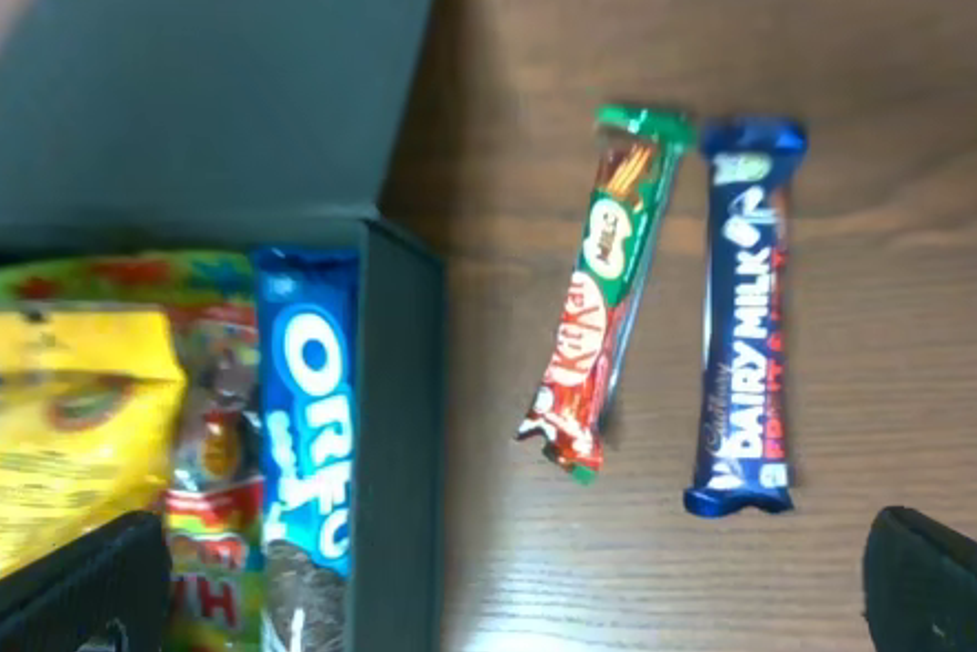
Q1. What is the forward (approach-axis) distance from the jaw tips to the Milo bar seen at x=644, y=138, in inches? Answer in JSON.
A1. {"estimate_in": 7.9}

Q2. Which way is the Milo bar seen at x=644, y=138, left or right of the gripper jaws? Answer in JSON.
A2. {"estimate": "right"}

